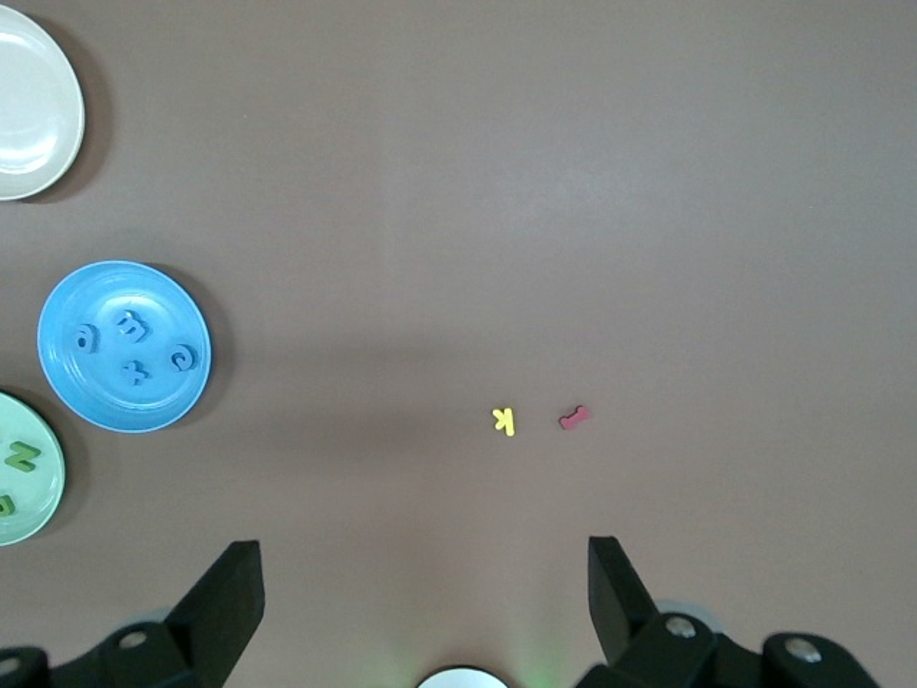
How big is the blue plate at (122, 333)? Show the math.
Real span ≈ 19.7 cm
Edge pixels: (123, 261), (123, 432)
Apparent span = 432 - 261 = 171 px
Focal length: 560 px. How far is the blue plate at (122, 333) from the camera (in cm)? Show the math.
Distance from the camera = focal length × real span / apparent span = 560 × 19.7 / 171 = 64.5 cm
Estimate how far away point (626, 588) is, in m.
0.12
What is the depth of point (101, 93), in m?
0.60
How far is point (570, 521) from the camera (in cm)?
67.3
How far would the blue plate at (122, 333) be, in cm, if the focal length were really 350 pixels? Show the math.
Distance from the camera = focal length × real span / apparent span = 350 × 19.7 / 171 = 40.3 cm
